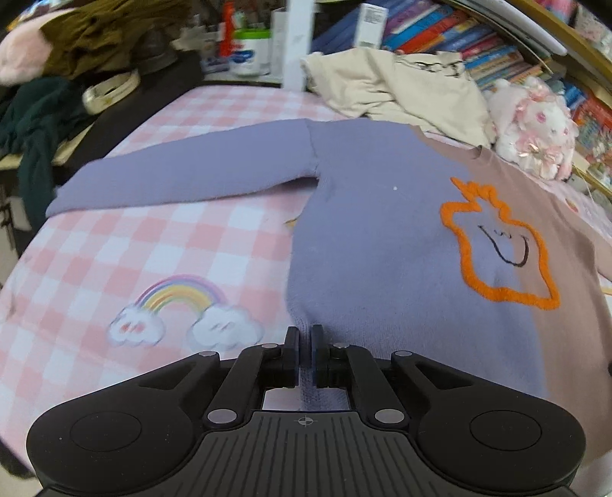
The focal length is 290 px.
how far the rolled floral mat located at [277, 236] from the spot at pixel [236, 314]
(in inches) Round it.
I can't see the rolled floral mat here.

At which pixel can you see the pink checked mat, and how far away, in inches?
[114, 244], 8 inches

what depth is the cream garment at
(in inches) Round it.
~15 inches

